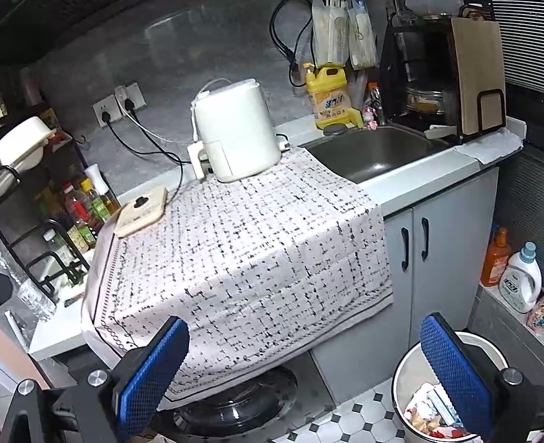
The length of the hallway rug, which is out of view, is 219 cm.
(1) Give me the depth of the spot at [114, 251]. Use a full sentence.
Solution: Along the camera's viewing axis, the spot at [114, 251] is 29.2 inches out.
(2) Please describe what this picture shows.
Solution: The picture shows a kitchen counter partly covered by a patterned cloth, with a white appliance on it, a sink beside it, grey cabinets and an open bin below, and two blue-padded gripper fingers in the foreground.
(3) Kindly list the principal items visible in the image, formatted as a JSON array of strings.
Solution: ["white appliance", "patterned cloth", "sink", "yellow container", "dish rack", "cutting board", "grey cabinets", "bin", "bottles", "wall sockets", "blue gripper pads"]
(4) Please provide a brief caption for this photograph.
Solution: Kitchen counter viewed from a gripper camera
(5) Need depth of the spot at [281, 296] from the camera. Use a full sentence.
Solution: The spot at [281, 296] sits 22.7 inches from the camera.
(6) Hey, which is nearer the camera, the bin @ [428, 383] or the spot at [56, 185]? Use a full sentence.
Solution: For the bin @ [428, 383] versus the spot at [56, 185], closer to the camera is the bin @ [428, 383].
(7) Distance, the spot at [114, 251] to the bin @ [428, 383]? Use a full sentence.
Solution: From the spot at [114, 251] to the bin @ [428, 383] it is 35.4 inches.
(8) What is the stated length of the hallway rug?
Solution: The stated length of the hallway rug is 219 cm.
